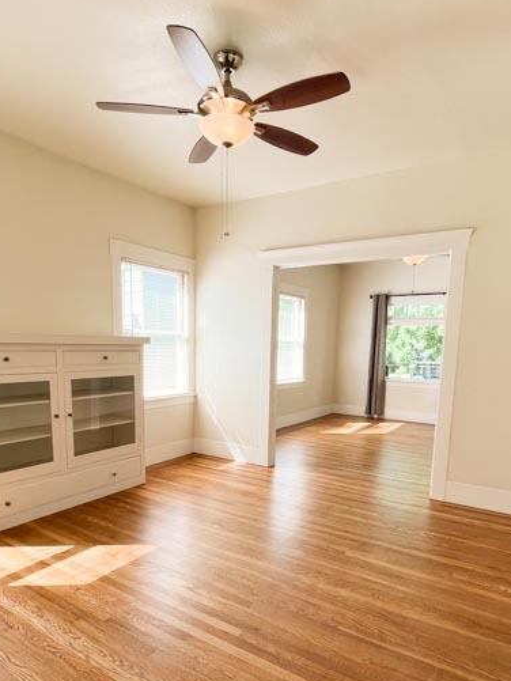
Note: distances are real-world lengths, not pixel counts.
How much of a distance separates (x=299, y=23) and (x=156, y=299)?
3.11 metres

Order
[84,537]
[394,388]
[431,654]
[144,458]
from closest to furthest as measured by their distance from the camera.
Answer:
[431,654] → [84,537] → [144,458] → [394,388]

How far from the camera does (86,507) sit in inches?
139

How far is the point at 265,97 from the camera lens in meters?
2.33

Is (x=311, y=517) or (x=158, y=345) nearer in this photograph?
(x=311, y=517)

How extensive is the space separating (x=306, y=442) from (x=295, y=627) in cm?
408

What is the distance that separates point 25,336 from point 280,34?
237 centimetres

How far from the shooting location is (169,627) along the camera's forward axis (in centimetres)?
197

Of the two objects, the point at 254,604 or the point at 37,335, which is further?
the point at 37,335

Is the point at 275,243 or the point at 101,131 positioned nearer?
the point at 101,131

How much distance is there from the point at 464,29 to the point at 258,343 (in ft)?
10.1

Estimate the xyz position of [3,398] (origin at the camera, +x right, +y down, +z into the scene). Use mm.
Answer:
(-1790, 442, 3214)

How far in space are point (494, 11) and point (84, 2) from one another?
1.83 m

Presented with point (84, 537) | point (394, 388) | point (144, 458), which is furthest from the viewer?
point (394, 388)

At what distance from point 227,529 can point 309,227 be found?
2.98 meters

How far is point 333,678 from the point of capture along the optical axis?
164 cm

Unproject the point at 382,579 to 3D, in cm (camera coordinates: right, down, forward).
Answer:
(75, 142, 244)

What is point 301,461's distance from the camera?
504 cm

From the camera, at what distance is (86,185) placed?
4.28 metres

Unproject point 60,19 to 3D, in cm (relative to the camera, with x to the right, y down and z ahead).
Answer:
(-92, -148, 246)

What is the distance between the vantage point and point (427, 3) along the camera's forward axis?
7.37 feet

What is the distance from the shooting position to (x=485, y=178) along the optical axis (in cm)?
374

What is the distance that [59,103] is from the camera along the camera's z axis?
326 cm
